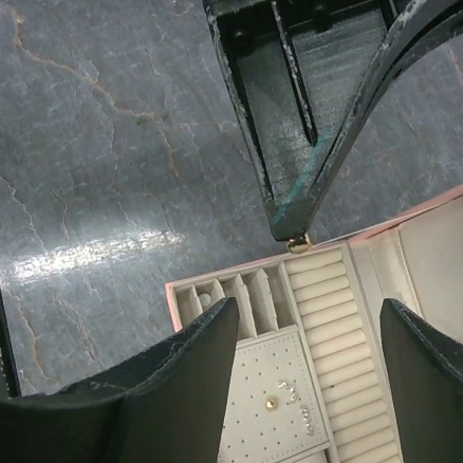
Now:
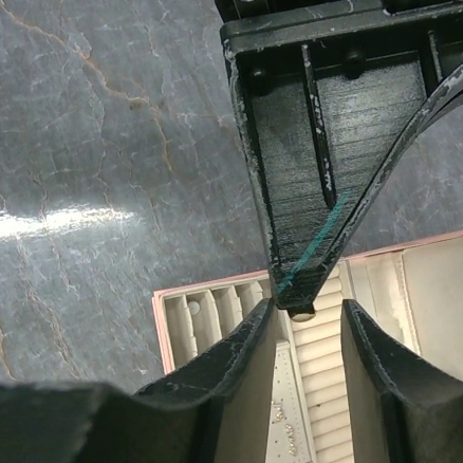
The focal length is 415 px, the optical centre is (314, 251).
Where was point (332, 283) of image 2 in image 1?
[336, 267]
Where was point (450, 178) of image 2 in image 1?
[452, 161]
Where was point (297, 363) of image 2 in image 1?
[307, 345]
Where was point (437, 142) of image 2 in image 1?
[434, 128]
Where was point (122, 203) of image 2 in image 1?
[135, 210]
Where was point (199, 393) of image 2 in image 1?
on the gripper
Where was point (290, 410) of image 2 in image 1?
[303, 391]
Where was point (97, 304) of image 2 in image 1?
[118, 305]
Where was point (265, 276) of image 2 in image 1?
[269, 262]
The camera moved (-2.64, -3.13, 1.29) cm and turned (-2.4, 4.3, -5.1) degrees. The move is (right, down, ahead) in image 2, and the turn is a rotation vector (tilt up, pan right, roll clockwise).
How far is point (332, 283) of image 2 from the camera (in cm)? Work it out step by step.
In image 1: (336, 267)
Lens distortion: small
Without the rotation = (336, 267) rotated by (2.4, -4.3, 5.1) degrees = (304, 250)
Shift in y = 250 - 283 = -33 px
Pixels from centre = 250 - 251 = -1 px
Depth = (focal length * move down - pixels from centre * move ahead) / shift = (415 * (-3.13) - (-1) * 1.29) / (-33) = (-1298.95 - (-1.29)) / (-33) = -1297.66 / (-33) = 39.3 cm
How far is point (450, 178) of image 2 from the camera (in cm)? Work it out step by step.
In image 1: (452, 161)
Lens distortion: small
Without the rotation = (452, 161) rotated by (2.4, -4.3, 5.1) degrees = (427, 156)
Shift in x = 427 - 450 = -23 px
Pixels from centre = 427 - 314 = 113 px
Depth = (focal length * move right - pixels from centre * move ahead) / shift = (415 * (-2.64) - 113 * 1.29) / (-23) = (-1095.6 - 145.77) / (-23) = -1241.37 / (-23) = 54.0 cm
